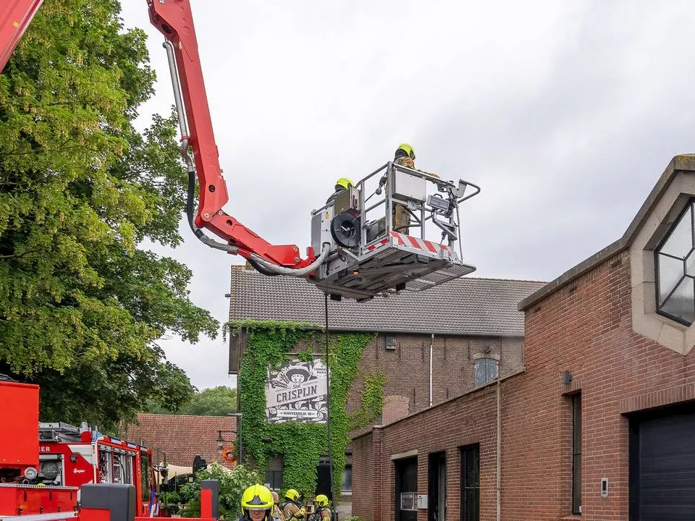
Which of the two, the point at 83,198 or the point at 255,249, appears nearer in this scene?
the point at 255,249

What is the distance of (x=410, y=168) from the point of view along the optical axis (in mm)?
10609

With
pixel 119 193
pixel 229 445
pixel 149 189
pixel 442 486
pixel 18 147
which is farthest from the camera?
pixel 229 445

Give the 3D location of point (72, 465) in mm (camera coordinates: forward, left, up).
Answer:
(12026, 3725, -2784)

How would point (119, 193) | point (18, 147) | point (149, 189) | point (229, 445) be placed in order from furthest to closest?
1. point (229, 445)
2. point (149, 189)
3. point (119, 193)
4. point (18, 147)

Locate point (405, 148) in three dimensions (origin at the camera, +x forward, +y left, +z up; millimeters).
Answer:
(11139, -708, 1381)

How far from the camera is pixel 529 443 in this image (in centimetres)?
1505

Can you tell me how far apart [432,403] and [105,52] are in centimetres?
2277

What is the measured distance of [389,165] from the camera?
34.1 ft

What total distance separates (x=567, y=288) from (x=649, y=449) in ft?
10.4

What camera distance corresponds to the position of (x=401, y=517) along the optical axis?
25803 mm

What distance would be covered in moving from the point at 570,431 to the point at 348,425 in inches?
931

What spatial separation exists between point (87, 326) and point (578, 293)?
10.3 meters

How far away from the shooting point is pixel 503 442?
53.6 ft

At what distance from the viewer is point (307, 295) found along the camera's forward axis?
39055 millimetres

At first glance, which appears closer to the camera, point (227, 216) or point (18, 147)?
point (227, 216)

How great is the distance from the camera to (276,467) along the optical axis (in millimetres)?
35874

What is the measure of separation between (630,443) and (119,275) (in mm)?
15851

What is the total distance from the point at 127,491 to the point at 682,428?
8183 millimetres

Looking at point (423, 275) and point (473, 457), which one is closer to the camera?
point (423, 275)

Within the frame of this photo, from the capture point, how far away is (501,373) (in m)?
38.5

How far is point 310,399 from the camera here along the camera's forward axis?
35844mm

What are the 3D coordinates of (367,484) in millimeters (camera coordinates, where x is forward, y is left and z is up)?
(30111, -661, -7494)
